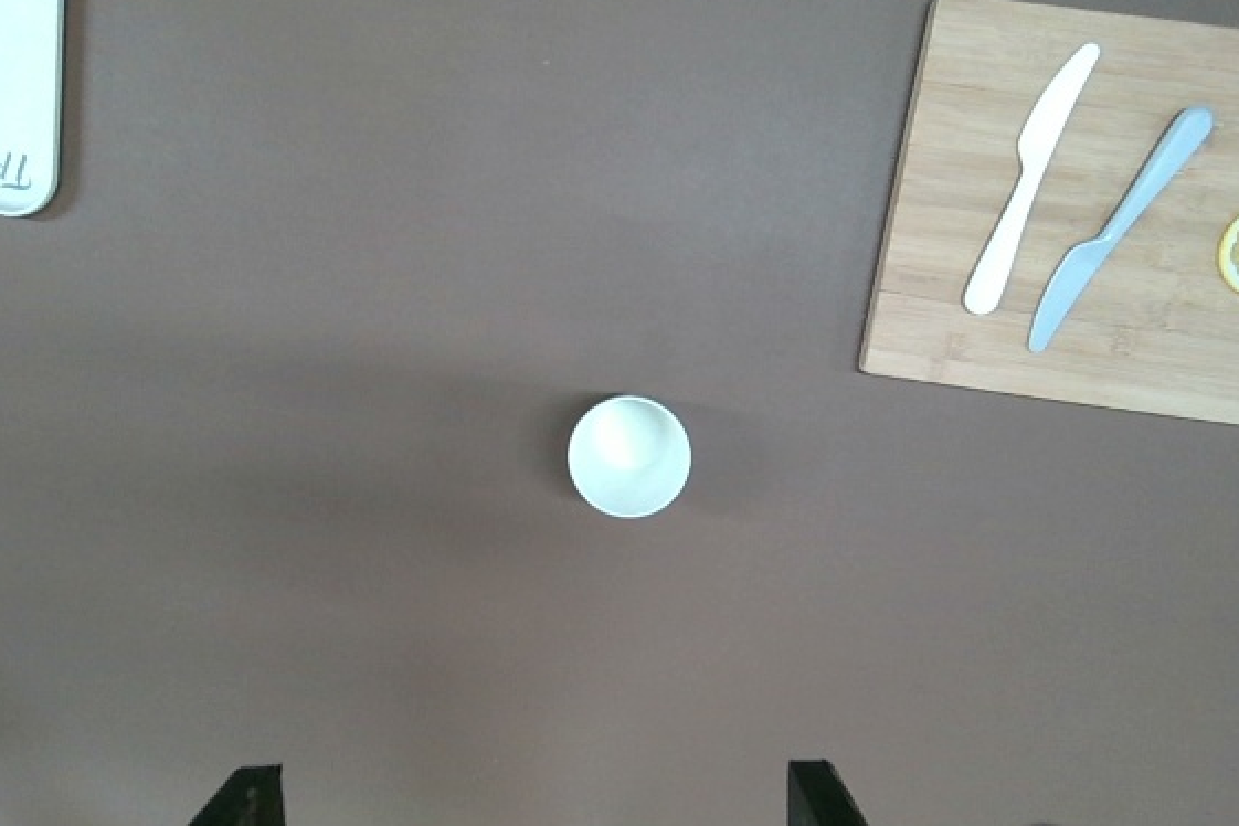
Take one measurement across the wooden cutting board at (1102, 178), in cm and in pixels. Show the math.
Real size ≈ 24.3 cm
Opposite edges: (1075, 403), (1123, 15)
Size in pixels = √((1123 - 1075)² + (403 - 15)²) = 391 px
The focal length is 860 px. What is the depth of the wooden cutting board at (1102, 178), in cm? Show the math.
Depth = focal length · real size / size in pixels = 860 · 24.3 / 391 = 53.4 cm
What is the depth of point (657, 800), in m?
0.674
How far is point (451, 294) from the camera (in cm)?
59.2
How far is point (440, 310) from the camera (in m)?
0.595
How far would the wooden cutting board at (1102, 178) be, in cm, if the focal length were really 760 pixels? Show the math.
Depth = focal length · real size / size in pixels = 760 · 24.3 / 391 = 47.2 cm
